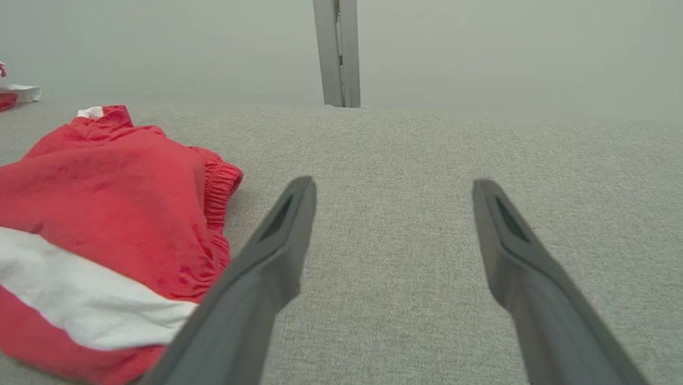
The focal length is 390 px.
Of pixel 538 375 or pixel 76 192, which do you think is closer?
pixel 538 375

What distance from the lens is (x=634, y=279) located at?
231mm

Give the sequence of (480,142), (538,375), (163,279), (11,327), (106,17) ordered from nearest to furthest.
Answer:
(538,375), (163,279), (11,327), (480,142), (106,17)

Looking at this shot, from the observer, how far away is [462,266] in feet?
0.817

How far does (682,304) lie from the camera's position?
214mm

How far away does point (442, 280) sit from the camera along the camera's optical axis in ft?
0.795

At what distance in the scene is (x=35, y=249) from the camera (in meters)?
0.249

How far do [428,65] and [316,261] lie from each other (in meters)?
0.554

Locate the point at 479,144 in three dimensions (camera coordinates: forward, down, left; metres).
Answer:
(0.373, -0.047, -0.136)

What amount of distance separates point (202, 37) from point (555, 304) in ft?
2.695

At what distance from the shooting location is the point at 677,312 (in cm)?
21.1

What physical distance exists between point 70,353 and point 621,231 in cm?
33.5

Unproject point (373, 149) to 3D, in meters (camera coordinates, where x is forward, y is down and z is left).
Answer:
(0.372, -0.040, -0.032)

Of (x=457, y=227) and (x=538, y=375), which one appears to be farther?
(x=457, y=227)

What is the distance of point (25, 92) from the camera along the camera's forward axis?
57.6 cm

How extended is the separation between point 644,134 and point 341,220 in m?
0.341

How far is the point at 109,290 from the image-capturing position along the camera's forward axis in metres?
0.201

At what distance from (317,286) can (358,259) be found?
32 millimetres

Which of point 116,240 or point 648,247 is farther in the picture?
point 648,247

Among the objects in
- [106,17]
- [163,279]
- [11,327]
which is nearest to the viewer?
[163,279]

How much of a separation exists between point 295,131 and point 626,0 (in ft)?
1.950

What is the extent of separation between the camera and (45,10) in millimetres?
793

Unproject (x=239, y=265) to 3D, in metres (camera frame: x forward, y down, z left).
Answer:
(0.083, 0.015, 0.020)
